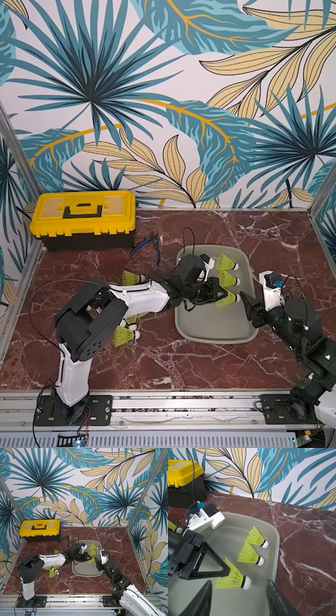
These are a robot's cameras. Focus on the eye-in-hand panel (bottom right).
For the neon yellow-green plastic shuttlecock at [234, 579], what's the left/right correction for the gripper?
Left by 11 millimeters
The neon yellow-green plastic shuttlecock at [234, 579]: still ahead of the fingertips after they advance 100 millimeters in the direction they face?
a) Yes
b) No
b
